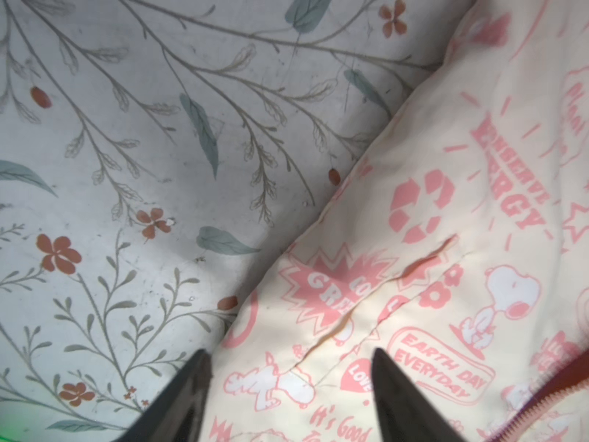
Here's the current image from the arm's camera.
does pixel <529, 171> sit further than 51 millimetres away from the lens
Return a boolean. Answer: true
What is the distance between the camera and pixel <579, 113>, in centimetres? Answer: 12.7 centimetres
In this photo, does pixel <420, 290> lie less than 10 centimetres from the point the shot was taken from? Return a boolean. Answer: false
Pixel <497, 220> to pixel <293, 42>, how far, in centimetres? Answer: 12.5 centimetres
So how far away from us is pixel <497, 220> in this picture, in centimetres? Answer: 12.5 centimetres
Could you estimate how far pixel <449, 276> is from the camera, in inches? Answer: 5.1 inches
